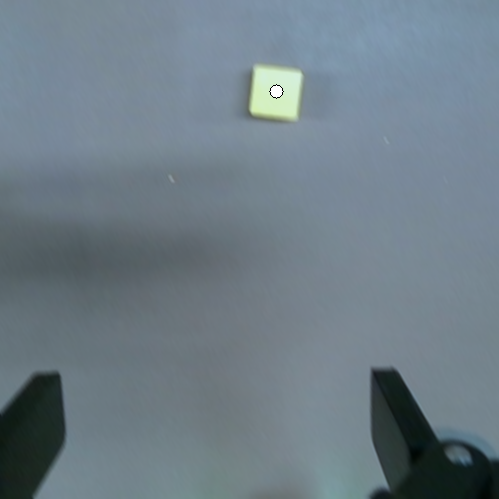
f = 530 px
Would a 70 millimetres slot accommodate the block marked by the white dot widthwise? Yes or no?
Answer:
Yes
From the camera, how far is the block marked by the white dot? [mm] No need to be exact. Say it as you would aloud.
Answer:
Five hundred thirty-seven millimetres
